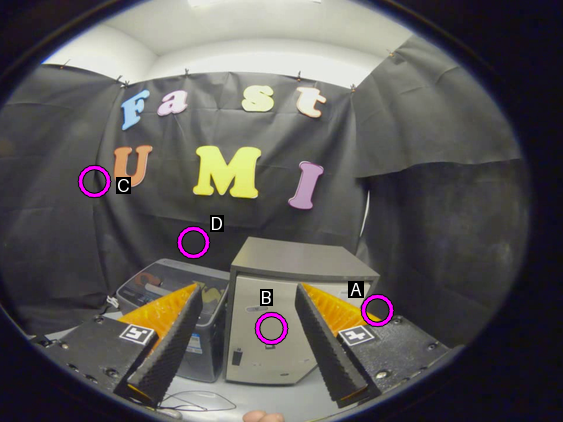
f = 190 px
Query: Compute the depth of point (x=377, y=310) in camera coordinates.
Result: 68.9 cm.
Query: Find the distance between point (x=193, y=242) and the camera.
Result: 99.4 cm.
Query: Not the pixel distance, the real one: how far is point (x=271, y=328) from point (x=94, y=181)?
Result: 149.4 cm.
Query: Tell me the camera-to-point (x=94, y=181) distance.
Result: 82.1 cm.
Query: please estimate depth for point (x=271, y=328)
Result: 44.1 cm.
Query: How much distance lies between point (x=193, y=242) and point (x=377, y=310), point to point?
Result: 108.1 cm.
